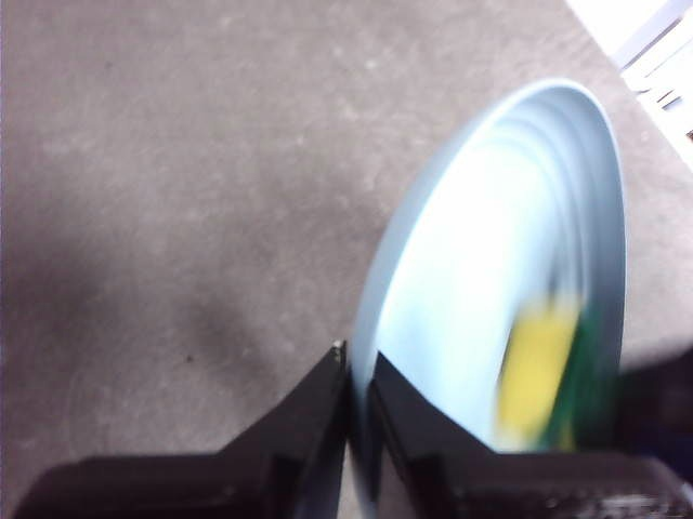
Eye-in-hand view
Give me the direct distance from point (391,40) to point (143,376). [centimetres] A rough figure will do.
48
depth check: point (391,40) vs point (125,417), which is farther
point (391,40)
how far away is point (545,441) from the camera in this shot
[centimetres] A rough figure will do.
21
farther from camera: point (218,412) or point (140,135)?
point (140,135)
